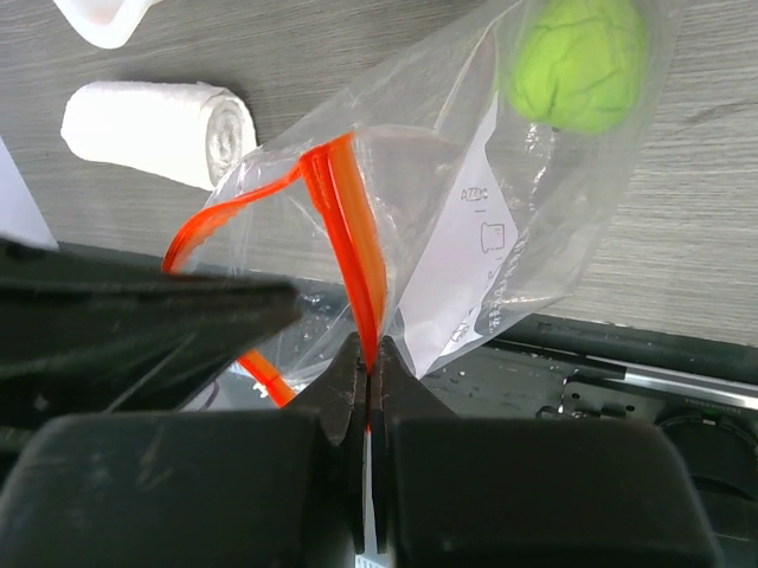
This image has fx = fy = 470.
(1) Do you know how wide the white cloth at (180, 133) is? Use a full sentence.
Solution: Width-wise, the white cloth at (180, 133) comes in at 7.8 cm.
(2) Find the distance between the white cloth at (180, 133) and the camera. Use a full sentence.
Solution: The estimated depth of the white cloth at (180, 133) from the camera is 37.3 cm.
